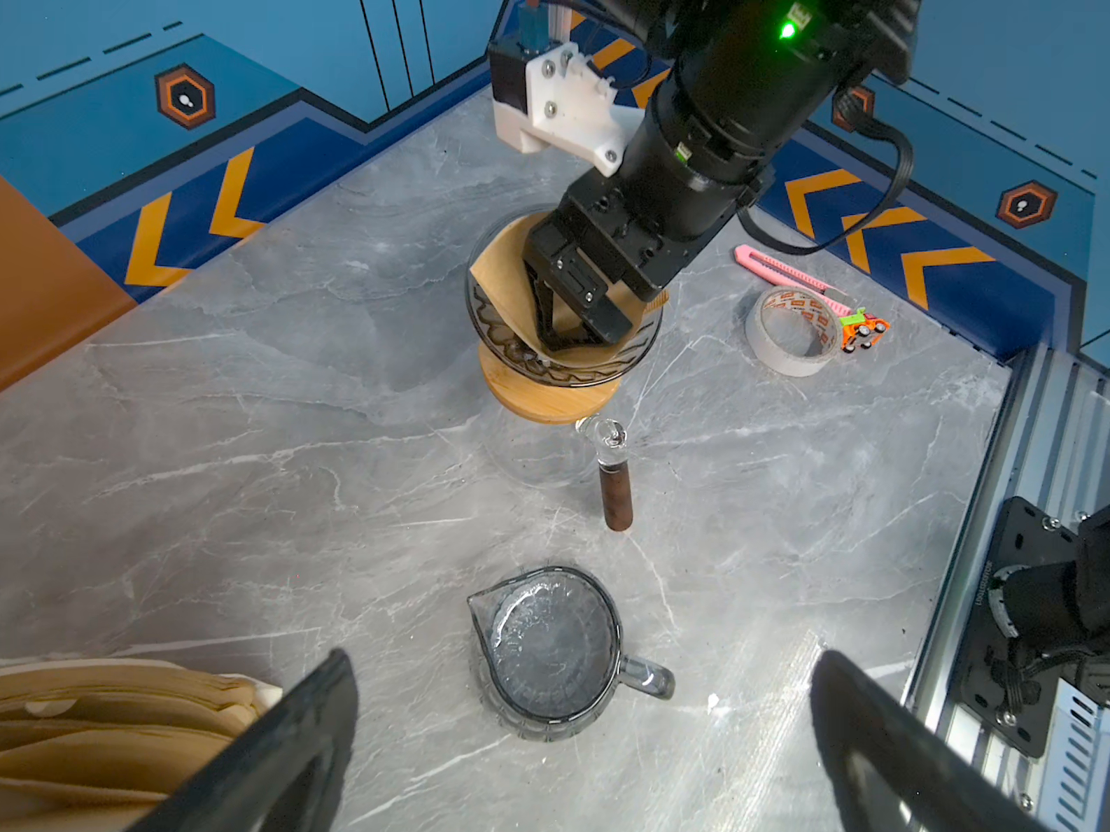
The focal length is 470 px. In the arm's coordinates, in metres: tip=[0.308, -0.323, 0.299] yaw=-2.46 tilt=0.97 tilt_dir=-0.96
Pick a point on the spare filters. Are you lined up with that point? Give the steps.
Spare filters: pixel (77, 719)
Going straight down, the gripper lands at: (537, 684)
Error right in the image ≈ -0.237 m
Error up in the image ≈ -0.014 m
Image right, in the arm's axes = (cos(yaw), sin(yaw)) = (cos(-2.46), sin(-2.46)) = (-0.777, -0.630)
Image up, in the arm's axes = (-sin(yaw), cos(yaw)) = (0.630, -0.777)
Move = error right × image right + error up × image up = -0.237 × (-0.777, -0.630) + (-0.014) × (0.630, -0.777) = (0.175, 0.160) m
Target = tip + move = (0.308, -0.323) + (0.175, 0.160) = (0.483, -0.163) m
Length of the move = √(0.175² + 0.160²) = 0.237 m
Lined up (within 0.02 m)? 0.237 ≥ 0.02, so no
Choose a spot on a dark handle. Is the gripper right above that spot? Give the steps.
Dark handle: pixel (616, 497)
Going straight down, the gripper lands at: (537, 684)
Error right in the image ≈ 0.048 m
Error up in the image ≈ 0.110 m
Image right, in the arm's axes = (cos(yaw), sin(yaw)) = (cos(-2.46), sin(-2.46)) = (-0.777, -0.630)
Image up, in the arm's axes = (-sin(yaw), cos(yaw)) = (0.630, -0.777)
Move = error right × image right + error up × image up = 0.048 × (-0.777, -0.630) + 0.110 × (0.630, -0.777) = (0.032, -0.116) m
Target = tip + move = (0.308, -0.323) + (0.032, -0.116) = (0.340, -0.439) m
Length of the move = √(0.032² + (-0.116)²) = 0.120 m
Lined up (within 0.02 m)? 0.120 ≥ 0.02, so no
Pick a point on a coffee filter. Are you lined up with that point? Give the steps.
Coffee filter: pixel (509, 273)
Going straight down, the gripper lands at: (537, 684)
Error right in the image ≈ -0.030 m
Error up in the image ≈ 0.192 m
Image right, in the arm's axes = (cos(yaw), sin(yaw)) = (cos(-2.46), sin(-2.46)) = (-0.777, -0.630)
Image up, in the arm's axes = (-sin(yaw), cos(yaw)) = (0.630, -0.777)
Move = error right × image right + error up × image up = -0.030 × (-0.777, -0.630) + 0.192 × (0.630, -0.777) = (0.144, -0.130) m
Target = tip + move = (0.308, -0.323) + (0.144, -0.130) = (0.452, -0.453) m
Length of the move = √(0.144² + (-0.130)²) = 0.194 m
Lined up (within 0.02 m)? 0.194 ≥ 0.02, so no
